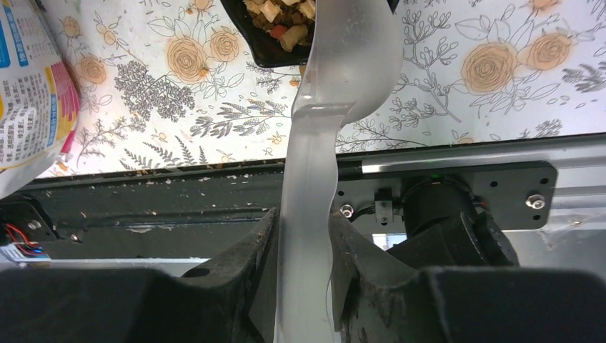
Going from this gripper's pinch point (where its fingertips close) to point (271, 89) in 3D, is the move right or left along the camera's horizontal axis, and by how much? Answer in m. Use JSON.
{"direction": "left", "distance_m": 0.031}

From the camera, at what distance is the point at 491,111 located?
26.2 centimetres

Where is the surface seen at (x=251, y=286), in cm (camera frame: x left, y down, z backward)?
(1.2, 2.6, -7.1)

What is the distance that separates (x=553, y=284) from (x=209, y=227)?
38.6 centimetres

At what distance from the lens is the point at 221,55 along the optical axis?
0.279 metres

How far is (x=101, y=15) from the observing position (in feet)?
0.918

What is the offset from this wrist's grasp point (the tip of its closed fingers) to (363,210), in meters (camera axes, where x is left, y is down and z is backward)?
(-0.061, 0.019, -0.173)

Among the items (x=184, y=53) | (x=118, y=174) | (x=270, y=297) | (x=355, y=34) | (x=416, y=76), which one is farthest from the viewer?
(x=118, y=174)

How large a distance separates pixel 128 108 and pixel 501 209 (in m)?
0.390

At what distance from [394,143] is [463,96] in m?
0.069

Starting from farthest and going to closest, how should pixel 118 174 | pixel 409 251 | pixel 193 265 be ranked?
pixel 193 265 → pixel 118 174 → pixel 409 251

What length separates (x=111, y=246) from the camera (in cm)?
43.9

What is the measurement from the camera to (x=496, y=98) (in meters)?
0.256

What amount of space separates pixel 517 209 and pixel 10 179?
0.452 metres

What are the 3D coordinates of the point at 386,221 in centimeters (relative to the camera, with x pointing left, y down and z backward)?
(-8.5, 4.9, -32.3)

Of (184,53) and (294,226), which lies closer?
(294,226)

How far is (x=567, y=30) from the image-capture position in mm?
224

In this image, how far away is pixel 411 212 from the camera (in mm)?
266

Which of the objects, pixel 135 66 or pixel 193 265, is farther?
pixel 193 265

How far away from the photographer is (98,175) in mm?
387

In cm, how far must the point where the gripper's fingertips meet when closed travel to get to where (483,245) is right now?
11.6

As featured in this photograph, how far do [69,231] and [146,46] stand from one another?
316mm

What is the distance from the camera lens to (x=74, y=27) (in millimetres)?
291

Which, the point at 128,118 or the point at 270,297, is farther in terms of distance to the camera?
the point at 128,118

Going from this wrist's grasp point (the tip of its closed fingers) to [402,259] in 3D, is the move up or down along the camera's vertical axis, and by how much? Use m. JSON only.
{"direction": "down", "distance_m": 0.038}

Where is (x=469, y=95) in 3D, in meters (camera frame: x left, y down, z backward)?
(-0.137, -0.067, -0.259)

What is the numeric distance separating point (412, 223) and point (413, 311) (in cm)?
23.0
